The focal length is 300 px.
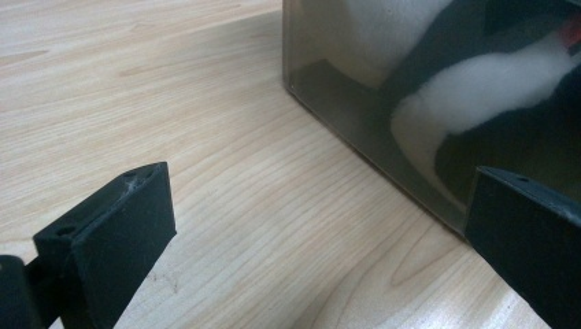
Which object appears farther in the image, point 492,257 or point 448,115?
point 448,115

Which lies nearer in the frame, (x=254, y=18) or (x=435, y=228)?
(x=435, y=228)

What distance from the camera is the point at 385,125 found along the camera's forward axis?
0.559ft

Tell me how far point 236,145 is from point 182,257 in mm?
76

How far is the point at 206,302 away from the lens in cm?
13.4

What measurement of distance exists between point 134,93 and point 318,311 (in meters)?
0.185

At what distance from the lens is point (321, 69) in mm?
189

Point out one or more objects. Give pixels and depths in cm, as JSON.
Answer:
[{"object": "container wall", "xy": [329, 76], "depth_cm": 18.6}]

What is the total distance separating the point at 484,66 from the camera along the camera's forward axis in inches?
4.71

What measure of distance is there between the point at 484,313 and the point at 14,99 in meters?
0.304

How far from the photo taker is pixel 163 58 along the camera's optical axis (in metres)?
0.238

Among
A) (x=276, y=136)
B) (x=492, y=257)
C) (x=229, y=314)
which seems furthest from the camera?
(x=276, y=136)

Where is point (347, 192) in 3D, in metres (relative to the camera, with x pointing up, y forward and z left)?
(-0.017, 0.180, -0.034)

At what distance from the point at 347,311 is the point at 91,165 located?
0.160m

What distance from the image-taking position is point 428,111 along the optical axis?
5.77 inches

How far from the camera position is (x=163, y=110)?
203 millimetres

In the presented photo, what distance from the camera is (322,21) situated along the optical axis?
172 mm

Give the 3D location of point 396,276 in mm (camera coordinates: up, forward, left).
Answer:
(-57, 152, -55)
